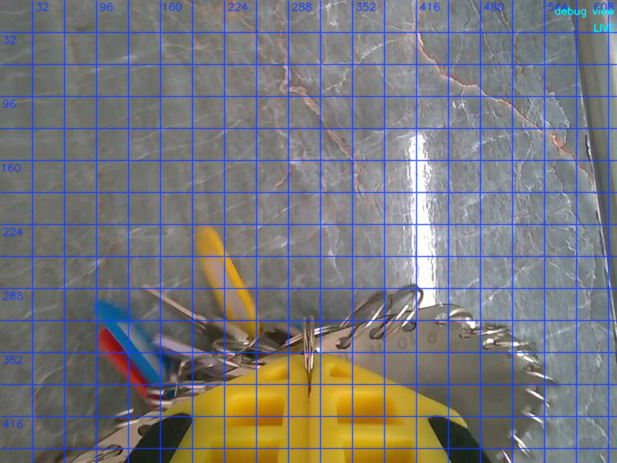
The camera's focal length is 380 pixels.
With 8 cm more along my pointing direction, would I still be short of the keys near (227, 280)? No.
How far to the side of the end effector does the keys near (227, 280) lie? Probably 3.3 cm to the left.
